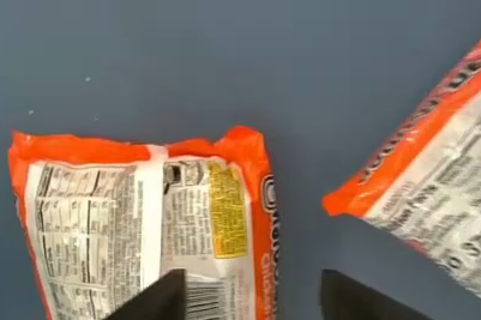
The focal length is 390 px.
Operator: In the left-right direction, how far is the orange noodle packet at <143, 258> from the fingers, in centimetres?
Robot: 4.1 cm left
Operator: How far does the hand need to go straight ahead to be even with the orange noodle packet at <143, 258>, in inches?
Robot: ~1.8 in
